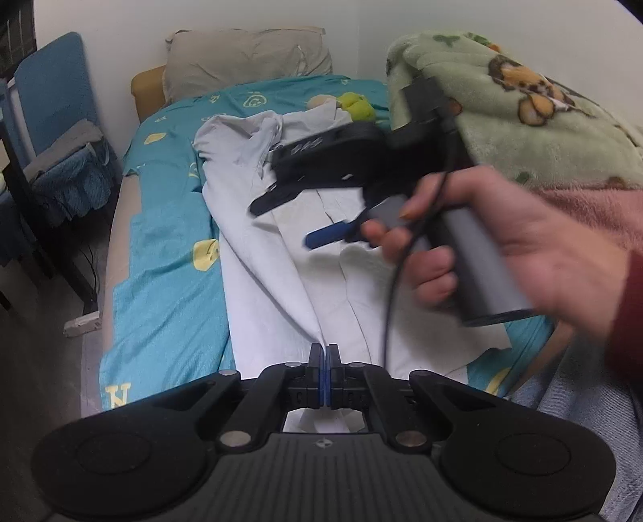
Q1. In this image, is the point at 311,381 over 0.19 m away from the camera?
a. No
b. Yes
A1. a

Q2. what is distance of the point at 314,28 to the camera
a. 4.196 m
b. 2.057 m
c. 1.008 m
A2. c

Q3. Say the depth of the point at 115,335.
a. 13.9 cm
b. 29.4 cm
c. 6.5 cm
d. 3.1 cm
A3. b

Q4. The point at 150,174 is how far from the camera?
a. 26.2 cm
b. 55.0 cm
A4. b

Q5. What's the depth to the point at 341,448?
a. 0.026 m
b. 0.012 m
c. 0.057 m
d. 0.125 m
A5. c

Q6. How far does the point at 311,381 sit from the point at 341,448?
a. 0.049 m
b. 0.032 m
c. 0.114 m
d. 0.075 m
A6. a

